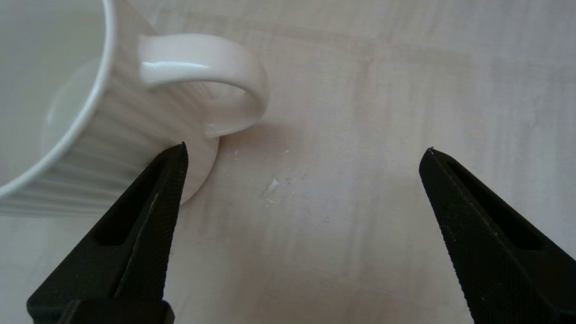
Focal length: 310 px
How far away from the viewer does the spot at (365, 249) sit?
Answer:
15.0 centimetres
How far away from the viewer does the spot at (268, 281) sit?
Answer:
15.4 centimetres
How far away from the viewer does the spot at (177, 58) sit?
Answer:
10.3 centimetres
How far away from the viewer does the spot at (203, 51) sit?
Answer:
10.8 centimetres
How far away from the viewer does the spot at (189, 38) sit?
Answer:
10.9 centimetres
